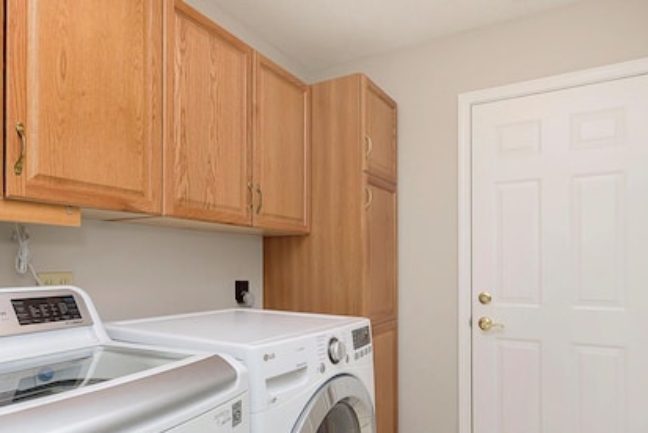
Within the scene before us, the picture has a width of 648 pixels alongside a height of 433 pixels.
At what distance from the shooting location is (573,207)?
213 cm

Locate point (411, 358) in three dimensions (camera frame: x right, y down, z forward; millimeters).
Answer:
(510, 830, 2432)

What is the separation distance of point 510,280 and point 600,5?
1.38 metres

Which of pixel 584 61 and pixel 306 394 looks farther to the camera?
pixel 584 61

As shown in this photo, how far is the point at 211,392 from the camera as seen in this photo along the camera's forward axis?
0.93 meters

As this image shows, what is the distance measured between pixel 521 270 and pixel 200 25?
1.86 m

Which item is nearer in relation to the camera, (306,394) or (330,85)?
(306,394)

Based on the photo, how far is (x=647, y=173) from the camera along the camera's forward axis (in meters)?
2.01

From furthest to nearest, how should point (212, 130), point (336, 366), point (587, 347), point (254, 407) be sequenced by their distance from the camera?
point (587, 347) → point (212, 130) → point (336, 366) → point (254, 407)

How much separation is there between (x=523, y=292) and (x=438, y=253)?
482mm

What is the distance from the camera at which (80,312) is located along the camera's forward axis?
1261mm

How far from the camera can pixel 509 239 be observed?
2264mm

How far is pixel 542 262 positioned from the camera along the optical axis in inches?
85.5

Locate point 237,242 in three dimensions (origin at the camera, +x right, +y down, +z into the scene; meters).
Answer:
(-0.45, 0.15, 2.27)

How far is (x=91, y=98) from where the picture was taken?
126cm

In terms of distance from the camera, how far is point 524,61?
233 cm

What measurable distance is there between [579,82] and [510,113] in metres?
0.33

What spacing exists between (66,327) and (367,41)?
2153mm

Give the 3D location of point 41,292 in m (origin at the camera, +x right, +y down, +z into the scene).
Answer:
(-0.80, 0.22, 1.21)

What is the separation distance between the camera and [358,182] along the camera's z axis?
7.14 feet

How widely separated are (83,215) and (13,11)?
64cm

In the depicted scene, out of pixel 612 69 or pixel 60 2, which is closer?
pixel 60 2

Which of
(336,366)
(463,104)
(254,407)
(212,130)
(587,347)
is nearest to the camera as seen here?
(254,407)
